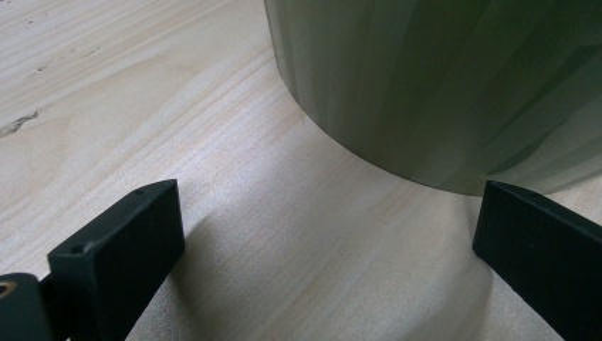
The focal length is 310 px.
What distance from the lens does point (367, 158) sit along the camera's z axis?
0.108 metres

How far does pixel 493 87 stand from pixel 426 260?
0.183 feet

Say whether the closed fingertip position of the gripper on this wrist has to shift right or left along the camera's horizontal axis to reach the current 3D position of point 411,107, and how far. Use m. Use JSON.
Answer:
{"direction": "right", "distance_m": 0.017}

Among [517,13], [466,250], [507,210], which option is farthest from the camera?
[466,250]

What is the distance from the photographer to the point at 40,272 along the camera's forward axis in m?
0.093

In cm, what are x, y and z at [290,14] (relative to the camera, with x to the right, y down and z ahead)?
(-0.3, -4.3, 8.4)

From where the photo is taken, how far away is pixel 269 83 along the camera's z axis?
12.7 centimetres

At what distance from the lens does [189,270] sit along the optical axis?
0.307 feet

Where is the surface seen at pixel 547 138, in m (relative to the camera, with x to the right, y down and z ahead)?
(0.055, -0.007, 0.068)

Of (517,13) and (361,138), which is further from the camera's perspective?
(361,138)

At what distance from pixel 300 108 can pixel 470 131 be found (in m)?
0.064

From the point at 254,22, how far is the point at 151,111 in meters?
0.064

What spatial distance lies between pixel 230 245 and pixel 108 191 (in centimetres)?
4.8

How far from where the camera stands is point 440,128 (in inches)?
2.99

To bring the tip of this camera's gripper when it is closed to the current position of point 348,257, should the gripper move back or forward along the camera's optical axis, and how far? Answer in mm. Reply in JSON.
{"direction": "back", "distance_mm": 18}

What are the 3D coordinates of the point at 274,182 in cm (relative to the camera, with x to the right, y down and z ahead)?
(-0.9, 0.4, 10.7)

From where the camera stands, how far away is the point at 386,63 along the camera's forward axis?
69mm

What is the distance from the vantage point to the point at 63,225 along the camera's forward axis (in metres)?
0.100

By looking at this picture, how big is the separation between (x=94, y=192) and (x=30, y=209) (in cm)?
2.1

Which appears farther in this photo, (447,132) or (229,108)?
(229,108)

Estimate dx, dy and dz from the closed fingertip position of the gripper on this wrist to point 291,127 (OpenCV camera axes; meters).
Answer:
(-0.013, -0.024, 0.003)

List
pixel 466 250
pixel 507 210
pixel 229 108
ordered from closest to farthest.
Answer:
pixel 507 210, pixel 466 250, pixel 229 108

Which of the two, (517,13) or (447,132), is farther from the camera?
(447,132)

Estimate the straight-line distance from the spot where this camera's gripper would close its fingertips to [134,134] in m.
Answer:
0.076

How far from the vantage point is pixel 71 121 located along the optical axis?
0.388 feet

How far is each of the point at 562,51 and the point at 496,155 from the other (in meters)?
0.033

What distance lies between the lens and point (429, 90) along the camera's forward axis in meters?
0.068
